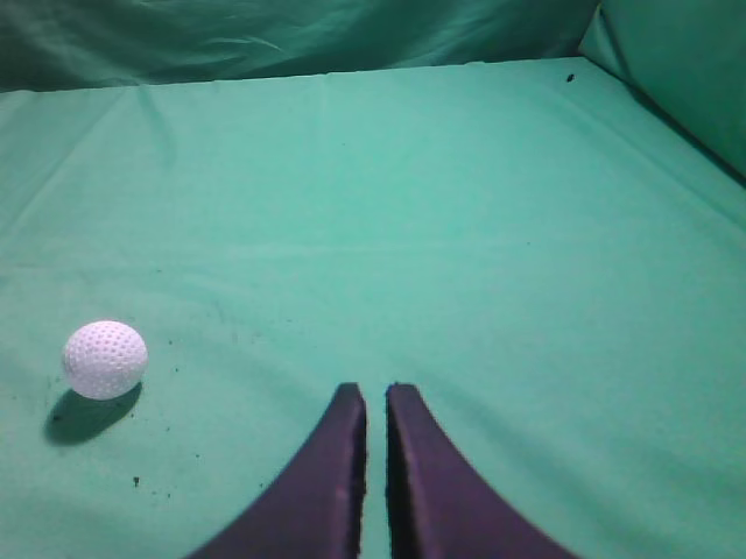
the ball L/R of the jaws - left
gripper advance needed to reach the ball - 13.2 cm
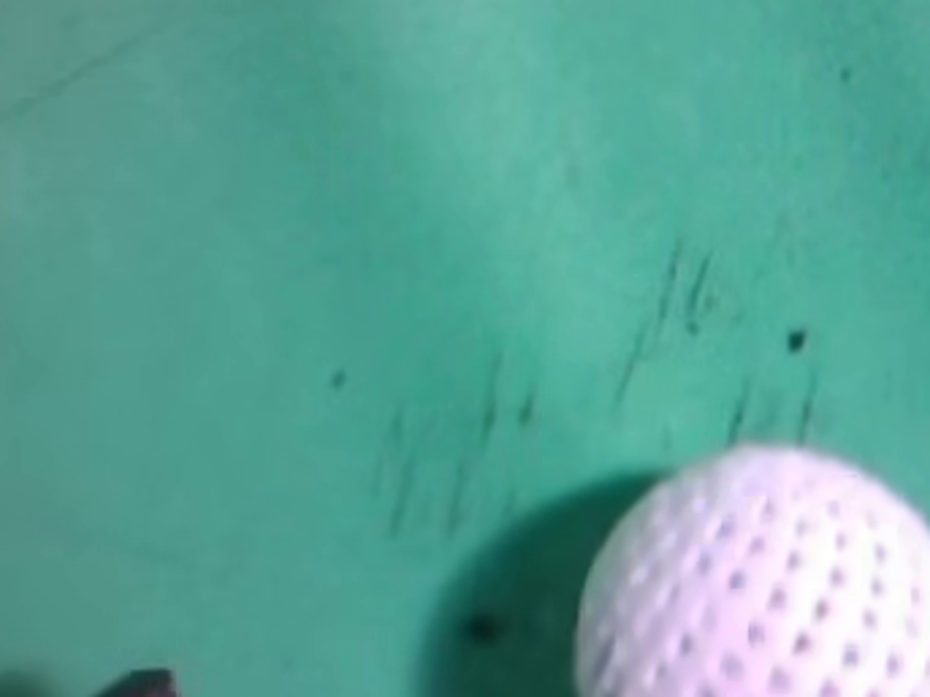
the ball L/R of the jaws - right
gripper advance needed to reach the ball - 1.0 cm
